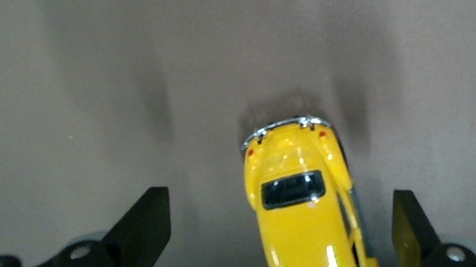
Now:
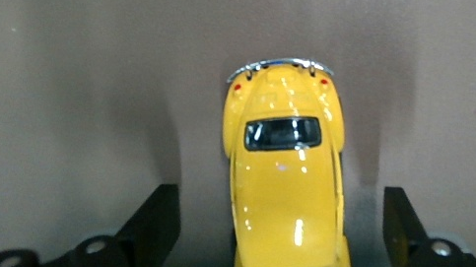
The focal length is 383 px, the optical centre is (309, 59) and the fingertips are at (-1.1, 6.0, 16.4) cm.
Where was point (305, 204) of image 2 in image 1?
[321, 246]
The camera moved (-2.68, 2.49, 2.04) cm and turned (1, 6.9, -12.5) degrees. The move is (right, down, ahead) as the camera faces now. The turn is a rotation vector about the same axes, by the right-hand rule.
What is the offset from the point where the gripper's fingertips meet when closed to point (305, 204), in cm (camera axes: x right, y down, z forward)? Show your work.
Match in image 1: (321, 246)
Lens distortion: small
Without the rotation = (321, 246) rotated by (-1, -6.9, 12.5) degrees = (233, 249)
Parallax in x = 233 − 305 = -72 px
Pixels from centre = 233 − 309 = -76 px
Depth = (focal length × move right − pixels from centre × move ahead) ÷ parallax = (383 × (-2.68) − (-76) × 2.04) ÷ (-72) = (-1026.44 − (-155.04)) ÷ (-72) = -871.4 ÷ (-72) = 12.1 cm
Right of the camera = (x − centre x) × depth ÷ focal length = (305 − 309) × 12.1 ÷ 383 = -0.1 cm
Down from the camera = (y − centre y) × depth ÷ focal length = (204 − 59) × 12.1 ÷ 383 = 4.6 cm
From the fingertips = (right, down, depth) − fingertips = (-0.1, 4.6, 12.1) − (-1.1, 6.0, 16.4) = (1.0, -1.4, -4.3) cm
Between the fingers? no
